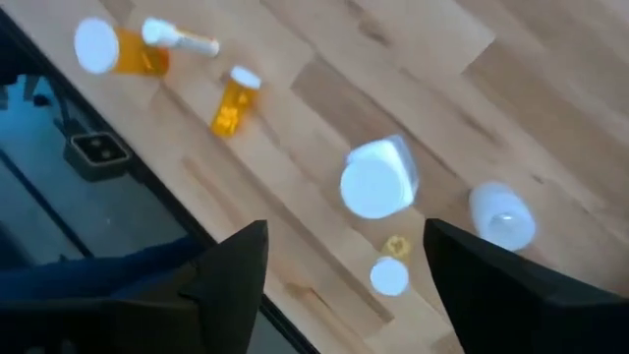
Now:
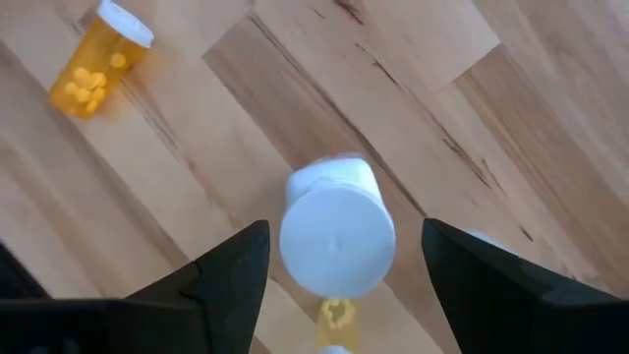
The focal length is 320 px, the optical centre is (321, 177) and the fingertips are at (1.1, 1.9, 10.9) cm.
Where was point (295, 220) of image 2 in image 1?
[348, 180]
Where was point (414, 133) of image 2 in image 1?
[436, 114]
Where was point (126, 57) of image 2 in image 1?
[247, 96]
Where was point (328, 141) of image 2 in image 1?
[376, 128]
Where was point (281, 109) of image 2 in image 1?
[342, 112]
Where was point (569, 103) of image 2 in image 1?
[560, 72]
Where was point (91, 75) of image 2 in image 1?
[229, 110]
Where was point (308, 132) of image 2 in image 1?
[361, 124]
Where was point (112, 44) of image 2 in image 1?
[239, 90]
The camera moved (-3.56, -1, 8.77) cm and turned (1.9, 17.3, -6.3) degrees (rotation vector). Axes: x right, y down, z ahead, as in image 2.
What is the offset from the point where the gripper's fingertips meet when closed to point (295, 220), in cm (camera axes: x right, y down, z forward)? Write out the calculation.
Same point in image 1: (348, 180)
Lens distortion: small
Corrected for the turn = (348, 180) rotated by (-1.9, -17.3, 6.3) degrees = (249, 188)
Shift in x = 249 − 295 = -46 px
Pixels from centre = 249 − 321 = -72 px
Depth = (focal length × move right − pixels from centre × move ahead) / shift = (320 × (-3.56) − (-72) × 8.77) / (-46) = (-1139.2 − (-631.44)) / (-46) = -507.76 / (-46) = 11.0 cm
Right of the camera = (x − centre x) × depth / focal length = (295 − 321) × 11.0 / 320 = -0.9 cm
Down from the camera = (y − centre y) × depth / focal length = (220 − 177) × 11.0 / 320 = 1.5 cm
Offset = (right, down, depth) − fingertips = (-0.9, 1.5, 11.0) − (1.1, 1.9, 10.9) = (-2.0, -0.4, 0.1) cm
Between the fingers? yes
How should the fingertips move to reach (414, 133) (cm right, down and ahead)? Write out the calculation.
Same point in image 1: (436, 114)
Lens distortion: small
Corrected for the turn = (436, 114) rotated by (-1.9, -17.3, 6.3) degrees = (340, 135)
Shift in x = 340 − 414 = -74 px
Pixels from centre = 340 − 321 = 19 px
Depth = (focal length × move right − pixels from centre × move ahead) / shift = (320 × (-3.56) − 19 × 8.77) / (-74) = (-1139.2 − 166.63) / (-74) = -1305.83 / (-74) = 17.6 cm
Right of the camera = (x − centre x) × depth / focal length = (414 − 321) × 17.6 / 320 = 5.1 cm
Down from the camera = (y − centre y) × depth / focal length = (133 − 177) × 17.6 / 320 = -2.4 cm
Offset = (right, down, depth) − fingertips = (5.1, -2.4, 17.6) − (1.1, 1.9, 10.9) = (4.0, -4.3, 6.7) cm
Between the fingers? no
